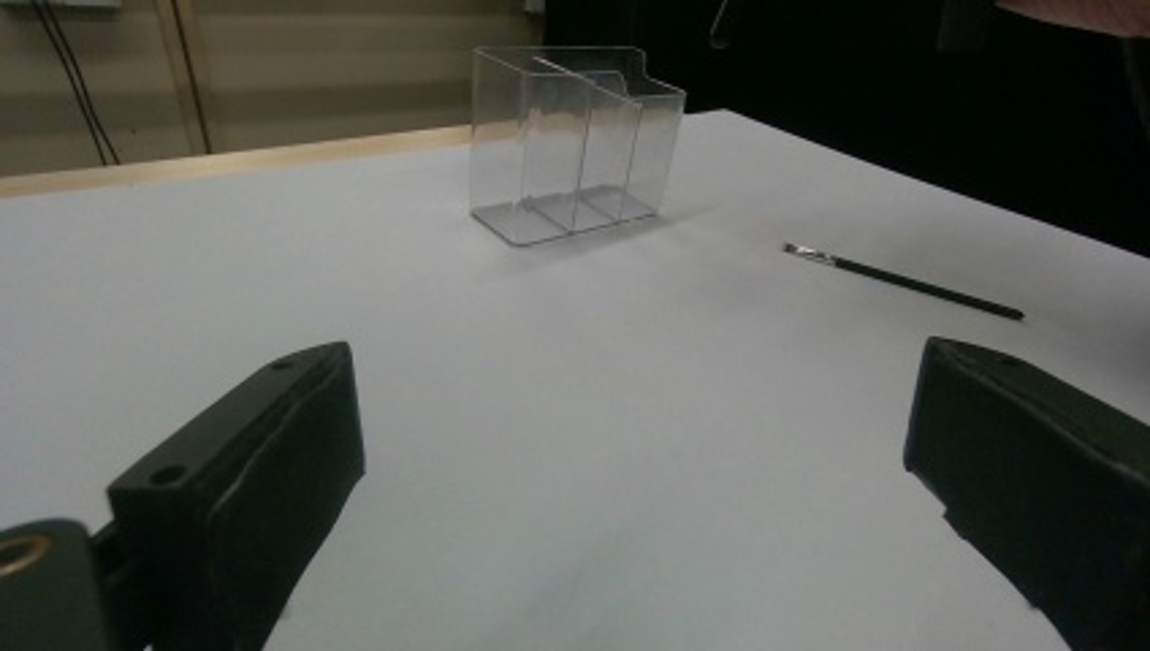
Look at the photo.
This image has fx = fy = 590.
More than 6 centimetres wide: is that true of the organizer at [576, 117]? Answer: Yes
